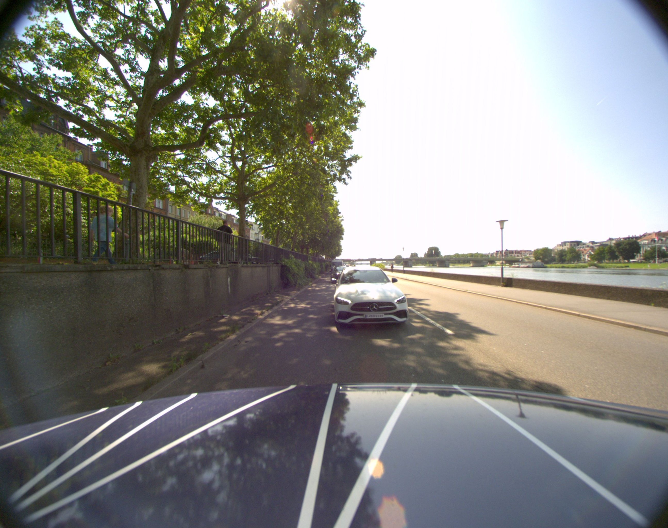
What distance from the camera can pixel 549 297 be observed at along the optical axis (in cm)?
1020

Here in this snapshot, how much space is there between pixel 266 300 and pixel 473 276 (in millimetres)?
14935

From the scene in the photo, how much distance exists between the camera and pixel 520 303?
9.09m

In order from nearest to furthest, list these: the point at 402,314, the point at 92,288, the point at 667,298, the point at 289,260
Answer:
the point at 92,288 < the point at 402,314 < the point at 667,298 < the point at 289,260

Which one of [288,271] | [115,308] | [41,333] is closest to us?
[41,333]

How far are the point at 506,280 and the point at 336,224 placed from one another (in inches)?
1652

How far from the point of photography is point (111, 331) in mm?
3491

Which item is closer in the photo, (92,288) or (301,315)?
(92,288)

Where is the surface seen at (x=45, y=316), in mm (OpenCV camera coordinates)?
(-3369, 584, 2726)

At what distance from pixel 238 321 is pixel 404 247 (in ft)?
105

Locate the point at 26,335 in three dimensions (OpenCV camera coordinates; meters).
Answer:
(-3.36, 0.75, 2.55)

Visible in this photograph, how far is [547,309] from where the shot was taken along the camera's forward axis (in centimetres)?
797

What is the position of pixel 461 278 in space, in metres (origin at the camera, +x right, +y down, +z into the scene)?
(10.14, 0.97, 18.87)

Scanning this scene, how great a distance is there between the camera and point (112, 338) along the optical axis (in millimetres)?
3512

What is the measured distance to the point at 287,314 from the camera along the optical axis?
26.3ft

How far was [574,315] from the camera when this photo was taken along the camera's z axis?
7019 millimetres

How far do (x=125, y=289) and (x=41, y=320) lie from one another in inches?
43.8

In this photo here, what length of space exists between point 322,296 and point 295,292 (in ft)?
6.21

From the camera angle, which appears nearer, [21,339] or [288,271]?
[21,339]

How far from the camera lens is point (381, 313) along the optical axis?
5.61 metres

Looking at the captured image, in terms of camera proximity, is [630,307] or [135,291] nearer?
[135,291]

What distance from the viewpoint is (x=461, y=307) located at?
890cm

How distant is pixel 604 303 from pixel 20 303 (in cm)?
1470
